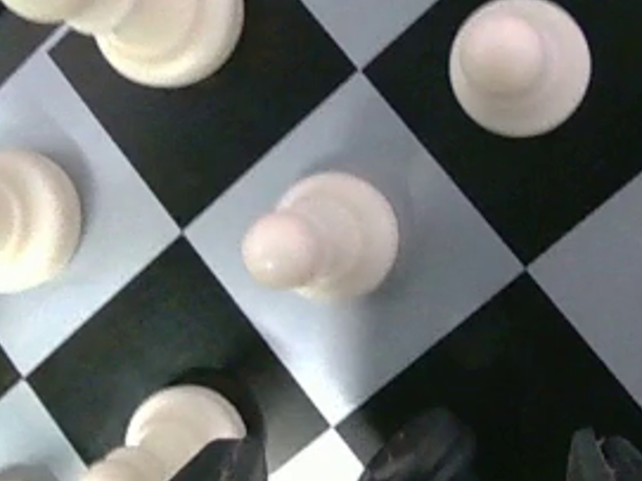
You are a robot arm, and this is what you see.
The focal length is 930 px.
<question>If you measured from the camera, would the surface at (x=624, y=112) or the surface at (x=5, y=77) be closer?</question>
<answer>surface at (x=624, y=112)</answer>
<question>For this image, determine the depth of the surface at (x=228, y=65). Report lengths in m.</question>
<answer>0.119</answer>
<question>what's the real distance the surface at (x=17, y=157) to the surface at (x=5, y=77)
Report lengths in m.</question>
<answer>0.014</answer>
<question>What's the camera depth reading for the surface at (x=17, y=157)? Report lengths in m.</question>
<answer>0.123</answer>
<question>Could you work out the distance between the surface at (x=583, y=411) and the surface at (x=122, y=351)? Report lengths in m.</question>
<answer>0.061</answer>
